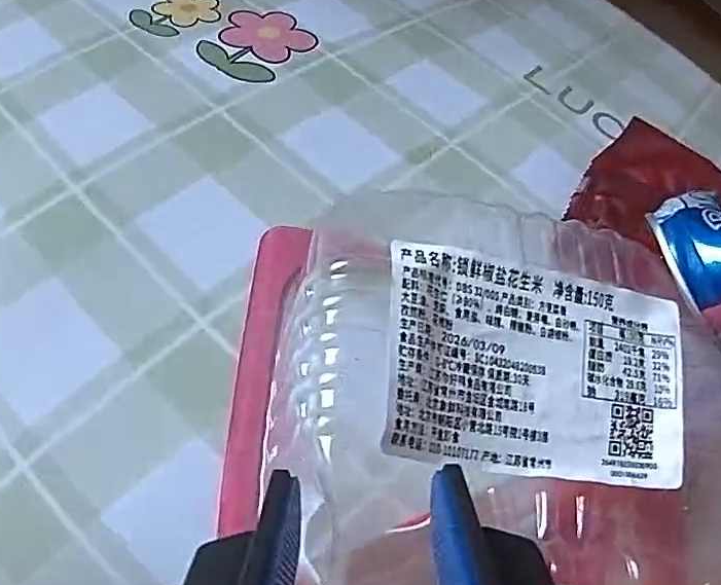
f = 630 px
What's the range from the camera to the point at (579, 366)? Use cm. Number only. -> 14.5
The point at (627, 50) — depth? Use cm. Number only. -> 33.7
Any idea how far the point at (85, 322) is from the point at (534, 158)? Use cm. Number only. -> 18.2
